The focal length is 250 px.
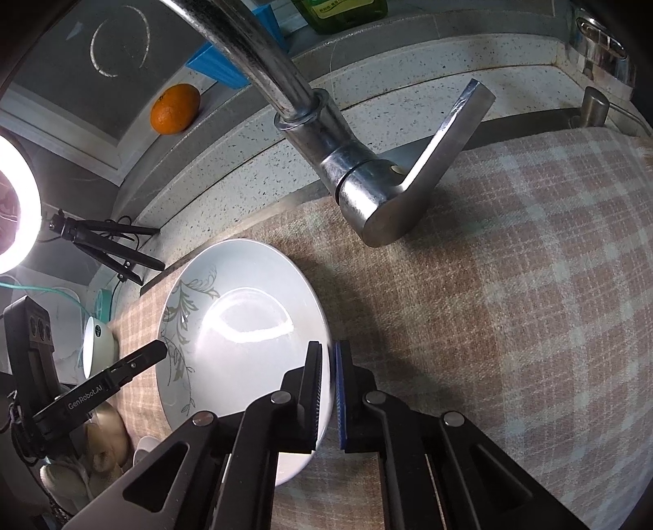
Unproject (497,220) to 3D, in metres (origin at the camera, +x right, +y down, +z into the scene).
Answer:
(0.101, -0.037, 0.123)

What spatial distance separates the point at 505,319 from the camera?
0.111 m

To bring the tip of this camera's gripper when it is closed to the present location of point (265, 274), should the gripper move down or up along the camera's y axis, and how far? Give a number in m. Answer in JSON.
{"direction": "up", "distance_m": 0.042}

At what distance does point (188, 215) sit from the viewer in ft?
1.081

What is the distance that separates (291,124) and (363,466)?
0.203 m

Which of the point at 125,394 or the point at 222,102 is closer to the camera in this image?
the point at 222,102

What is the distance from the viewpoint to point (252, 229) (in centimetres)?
19.8

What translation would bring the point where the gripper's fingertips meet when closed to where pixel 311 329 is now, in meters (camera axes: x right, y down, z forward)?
(-0.010, -0.010, 0.012)

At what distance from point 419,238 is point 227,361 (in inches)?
6.59

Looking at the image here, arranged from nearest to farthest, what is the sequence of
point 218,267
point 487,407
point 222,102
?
1. point 487,407
2. point 218,267
3. point 222,102

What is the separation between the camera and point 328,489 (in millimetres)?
128

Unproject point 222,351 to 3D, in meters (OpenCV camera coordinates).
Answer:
(-0.087, 0.056, 0.190)

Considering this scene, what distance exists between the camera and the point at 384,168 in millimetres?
115

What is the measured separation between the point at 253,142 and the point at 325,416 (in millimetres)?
297

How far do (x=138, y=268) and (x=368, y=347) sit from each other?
46.7 cm

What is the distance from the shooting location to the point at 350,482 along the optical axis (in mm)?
124

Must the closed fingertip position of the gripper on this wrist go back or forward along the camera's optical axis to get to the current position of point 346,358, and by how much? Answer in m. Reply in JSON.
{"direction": "back", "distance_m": 0.026}

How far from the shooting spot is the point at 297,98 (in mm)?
101

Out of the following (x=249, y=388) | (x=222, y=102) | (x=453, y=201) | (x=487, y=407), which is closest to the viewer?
(x=487, y=407)

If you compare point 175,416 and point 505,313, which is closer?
point 505,313

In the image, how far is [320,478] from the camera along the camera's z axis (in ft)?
0.435

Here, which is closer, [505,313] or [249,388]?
[505,313]

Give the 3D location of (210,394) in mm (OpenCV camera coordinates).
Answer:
(-101, 95, 184)

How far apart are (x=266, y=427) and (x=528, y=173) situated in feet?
0.645

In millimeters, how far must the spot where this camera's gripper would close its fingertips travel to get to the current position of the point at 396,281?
56

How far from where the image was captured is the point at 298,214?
0.179 m

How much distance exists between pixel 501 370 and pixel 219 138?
0.352m
